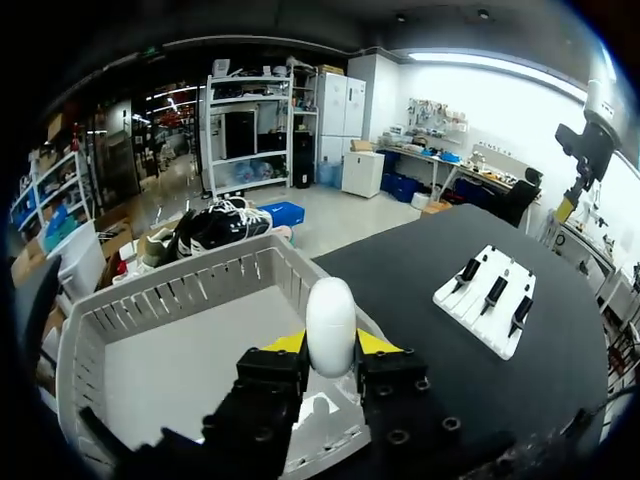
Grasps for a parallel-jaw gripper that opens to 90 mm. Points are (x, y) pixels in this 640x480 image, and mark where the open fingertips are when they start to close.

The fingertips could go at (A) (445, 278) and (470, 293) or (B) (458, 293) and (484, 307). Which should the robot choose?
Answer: A

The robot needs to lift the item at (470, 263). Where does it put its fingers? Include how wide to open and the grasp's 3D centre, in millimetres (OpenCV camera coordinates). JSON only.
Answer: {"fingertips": [[455, 273], [474, 286]], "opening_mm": 42, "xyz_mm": [216, 47, 301]}

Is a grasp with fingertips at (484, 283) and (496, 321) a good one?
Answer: Yes

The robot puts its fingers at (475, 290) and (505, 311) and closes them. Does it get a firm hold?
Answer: Yes

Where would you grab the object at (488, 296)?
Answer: [[480, 293], [499, 308]]

